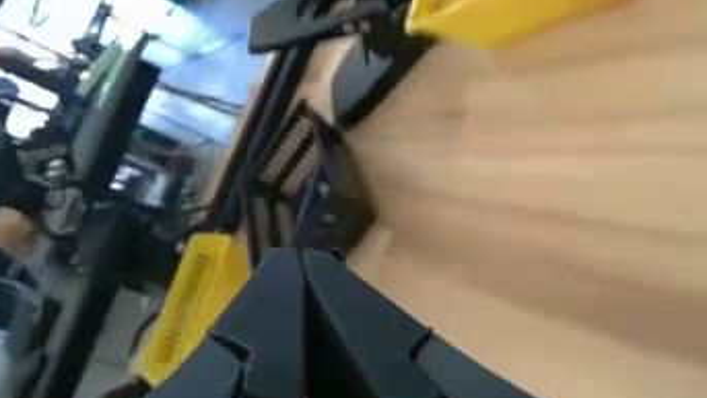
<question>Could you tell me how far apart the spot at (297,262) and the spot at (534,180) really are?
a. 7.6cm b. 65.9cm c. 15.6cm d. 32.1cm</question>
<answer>d</answer>
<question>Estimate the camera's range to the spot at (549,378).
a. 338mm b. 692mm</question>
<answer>a</answer>
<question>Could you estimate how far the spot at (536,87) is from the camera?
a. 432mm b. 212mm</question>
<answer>a</answer>
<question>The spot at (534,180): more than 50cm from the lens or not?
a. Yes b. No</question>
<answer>b</answer>
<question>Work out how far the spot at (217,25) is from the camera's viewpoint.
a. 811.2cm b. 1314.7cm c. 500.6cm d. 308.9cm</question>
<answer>c</answer>
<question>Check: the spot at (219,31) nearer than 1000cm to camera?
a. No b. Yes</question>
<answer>b</answer>
